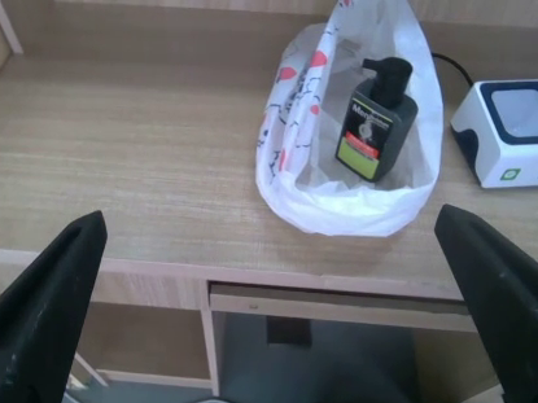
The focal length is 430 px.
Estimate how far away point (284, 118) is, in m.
0.456
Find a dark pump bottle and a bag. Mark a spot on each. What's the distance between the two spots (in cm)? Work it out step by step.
Dark pump bottle: pixel (380, 115), depth ≈ 41.1 cm
Bag: pixel (316, 195), depth ≈ 38.0 cm
Offset across the image ≈ 10.4 cm
Depth offset = 41.1 − 38.0 = 3.1 cm
Distance = √(offset across the image² + depth offset²) = √(10.4² + 3.1²) = 10.9 cm
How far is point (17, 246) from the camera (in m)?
0.420
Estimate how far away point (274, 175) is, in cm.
40.8
